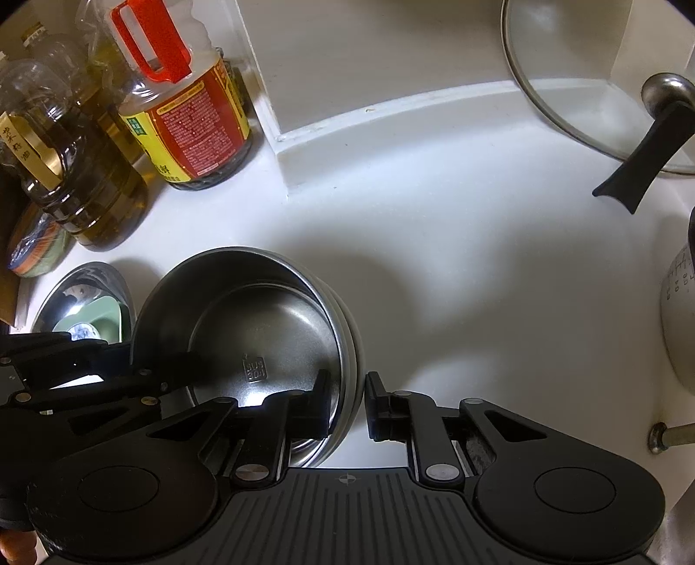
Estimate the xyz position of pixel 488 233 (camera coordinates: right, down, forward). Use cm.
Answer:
(12.1, -5.7, 25.2)

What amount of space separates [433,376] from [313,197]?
186mm

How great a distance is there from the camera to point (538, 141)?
29.1 centimetres

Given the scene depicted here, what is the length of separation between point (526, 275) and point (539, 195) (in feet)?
0.31

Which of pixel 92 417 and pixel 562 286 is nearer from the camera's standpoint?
pixel 92 417

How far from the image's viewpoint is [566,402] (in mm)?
192

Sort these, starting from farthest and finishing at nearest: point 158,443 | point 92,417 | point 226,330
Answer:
1. point 226,330
2. point 92,417
3. point 158,443

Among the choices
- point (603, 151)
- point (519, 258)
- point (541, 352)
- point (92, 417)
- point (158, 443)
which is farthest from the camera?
point (603, 151)

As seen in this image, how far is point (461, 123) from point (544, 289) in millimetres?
182

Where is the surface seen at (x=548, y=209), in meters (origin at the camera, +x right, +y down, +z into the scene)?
(0.192, -0.086, 0.255)

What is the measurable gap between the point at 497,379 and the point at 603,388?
0.10 meters

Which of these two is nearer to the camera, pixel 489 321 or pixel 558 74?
pixel 489 321

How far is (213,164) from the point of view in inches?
11.19

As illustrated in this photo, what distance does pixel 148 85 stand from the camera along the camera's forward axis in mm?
191

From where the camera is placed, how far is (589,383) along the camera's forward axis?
0.634 ft

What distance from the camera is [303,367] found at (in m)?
0.15

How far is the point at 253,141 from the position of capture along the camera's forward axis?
1.081 feet

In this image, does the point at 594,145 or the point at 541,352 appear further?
the point at 594,145

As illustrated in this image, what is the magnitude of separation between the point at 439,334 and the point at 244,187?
0.23 meters

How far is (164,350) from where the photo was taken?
5.72 inches

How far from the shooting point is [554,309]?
0.22 metres

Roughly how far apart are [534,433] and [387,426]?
1.78 inches

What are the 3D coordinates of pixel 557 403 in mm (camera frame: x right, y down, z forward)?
(155, 75, 192)
